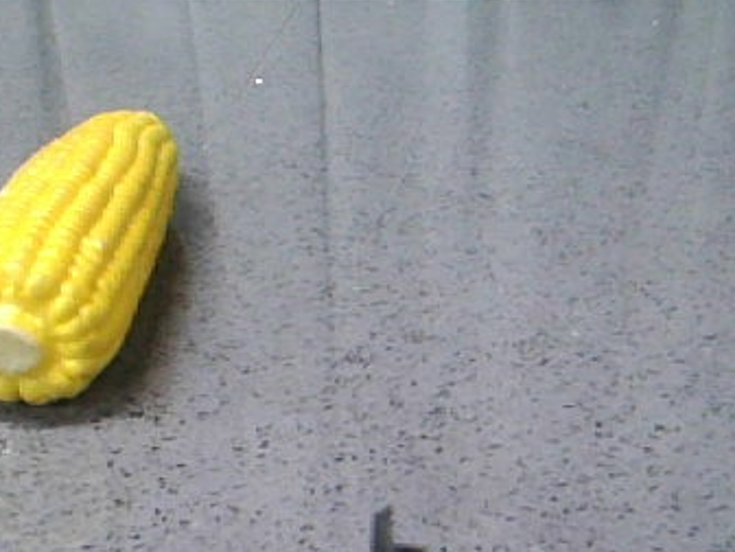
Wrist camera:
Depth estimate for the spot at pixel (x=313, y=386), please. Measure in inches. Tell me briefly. The camera is separated from the spot at pixel (x=313, y=386) by 11.7 inches.
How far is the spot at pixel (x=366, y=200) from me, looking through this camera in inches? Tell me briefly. The spot at pixel (x=366, y=200) has a depth from the camera of 16.6 inches.
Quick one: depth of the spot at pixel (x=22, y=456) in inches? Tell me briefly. The camera is separated from the spot at pixel (x=22, y=456) by 10.5 inches.
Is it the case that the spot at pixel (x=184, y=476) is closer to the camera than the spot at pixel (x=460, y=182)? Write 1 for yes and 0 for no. 1
